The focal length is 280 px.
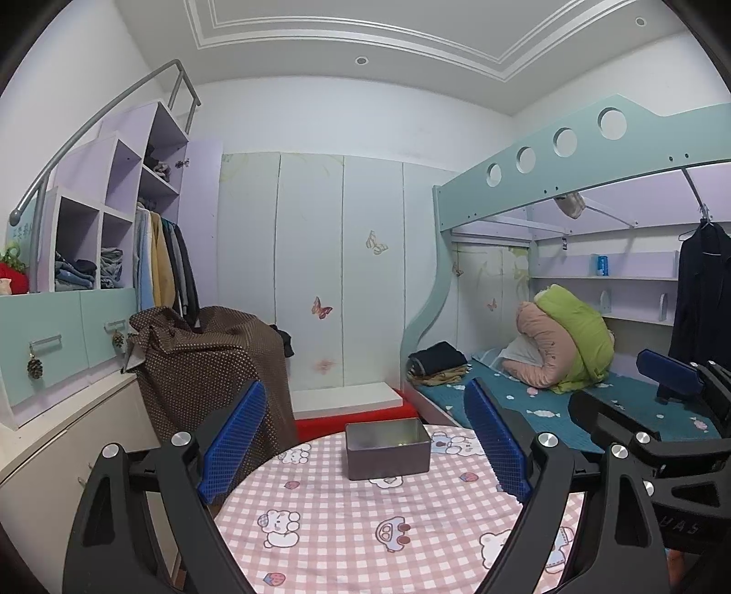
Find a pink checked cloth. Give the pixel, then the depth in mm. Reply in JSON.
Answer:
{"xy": [357, 525], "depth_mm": 312}

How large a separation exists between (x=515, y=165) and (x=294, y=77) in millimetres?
1659

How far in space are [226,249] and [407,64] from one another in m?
1.834

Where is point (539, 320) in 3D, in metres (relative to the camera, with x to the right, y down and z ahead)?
(1.020, 0.081, 1.454)

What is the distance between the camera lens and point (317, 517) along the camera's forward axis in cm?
32.7

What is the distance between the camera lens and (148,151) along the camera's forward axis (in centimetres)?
93.3

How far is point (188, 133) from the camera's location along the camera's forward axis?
1.315 meters

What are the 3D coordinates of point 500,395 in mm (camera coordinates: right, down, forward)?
(715, 474, 1345)

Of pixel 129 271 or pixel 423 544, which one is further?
pixel 129 271

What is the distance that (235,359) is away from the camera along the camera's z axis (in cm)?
83.2

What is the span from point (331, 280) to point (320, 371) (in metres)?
0.565

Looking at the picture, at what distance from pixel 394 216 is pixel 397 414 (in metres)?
1.208

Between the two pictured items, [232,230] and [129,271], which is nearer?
[129,271]

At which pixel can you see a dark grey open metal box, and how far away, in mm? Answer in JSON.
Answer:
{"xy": [389, 449], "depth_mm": 420}

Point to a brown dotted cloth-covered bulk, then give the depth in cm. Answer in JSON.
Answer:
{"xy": [214, 365], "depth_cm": 81.6}

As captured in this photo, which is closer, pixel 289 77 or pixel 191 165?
pixel 191 165

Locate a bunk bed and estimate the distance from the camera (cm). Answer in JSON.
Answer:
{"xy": [548, 397], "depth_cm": 121.4}

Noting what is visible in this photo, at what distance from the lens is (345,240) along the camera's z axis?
1689 mm

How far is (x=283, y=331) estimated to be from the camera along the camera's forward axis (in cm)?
151.9

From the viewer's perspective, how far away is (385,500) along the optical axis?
0.366m

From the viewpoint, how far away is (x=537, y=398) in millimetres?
1227
